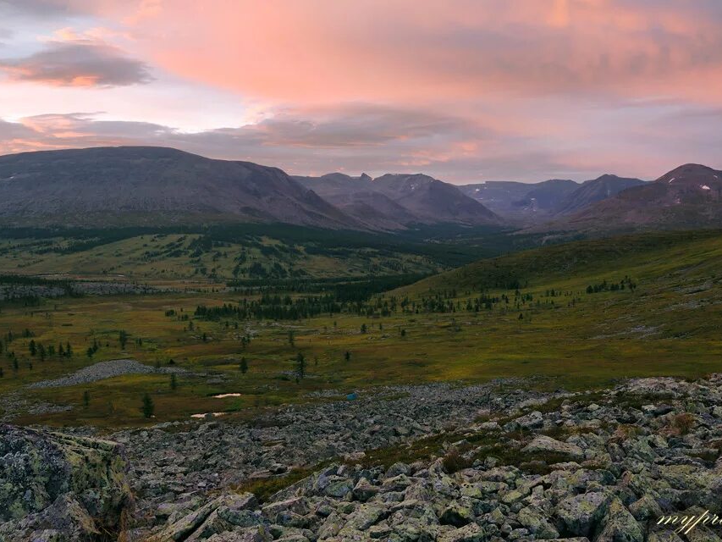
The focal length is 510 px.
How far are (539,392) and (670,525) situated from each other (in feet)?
164

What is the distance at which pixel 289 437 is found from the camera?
51272mm

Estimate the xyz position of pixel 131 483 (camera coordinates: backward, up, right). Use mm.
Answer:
(-36856, -15320, -16411)

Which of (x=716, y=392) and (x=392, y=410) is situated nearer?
(x=716, y=392)

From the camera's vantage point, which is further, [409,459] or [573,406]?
[573,406]

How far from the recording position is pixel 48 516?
1996 centimetres

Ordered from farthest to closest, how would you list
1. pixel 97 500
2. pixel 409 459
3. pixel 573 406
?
pixel 573 406 → pixel 409 459 → pixel 97 500

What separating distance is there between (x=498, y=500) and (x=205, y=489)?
24.5 m

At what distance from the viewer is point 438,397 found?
2714 inches

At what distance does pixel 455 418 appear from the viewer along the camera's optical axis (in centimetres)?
5407

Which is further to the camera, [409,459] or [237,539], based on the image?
[409,459]

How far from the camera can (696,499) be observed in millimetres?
17546

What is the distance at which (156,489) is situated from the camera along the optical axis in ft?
119

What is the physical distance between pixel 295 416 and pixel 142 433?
56.3ft

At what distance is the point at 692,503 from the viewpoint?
1758 cm

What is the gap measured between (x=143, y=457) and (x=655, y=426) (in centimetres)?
4248

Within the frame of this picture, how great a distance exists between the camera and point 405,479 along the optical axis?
24532mm

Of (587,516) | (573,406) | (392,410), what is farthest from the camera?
(392,410)

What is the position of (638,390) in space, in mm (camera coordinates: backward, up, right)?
(-43308, -10534, 24288)

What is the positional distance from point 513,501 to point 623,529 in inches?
175

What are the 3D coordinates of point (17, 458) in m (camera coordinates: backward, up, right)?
(-21.59, -7.84, -14.29)

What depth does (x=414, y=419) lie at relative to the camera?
183ft

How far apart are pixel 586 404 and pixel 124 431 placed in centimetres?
5109
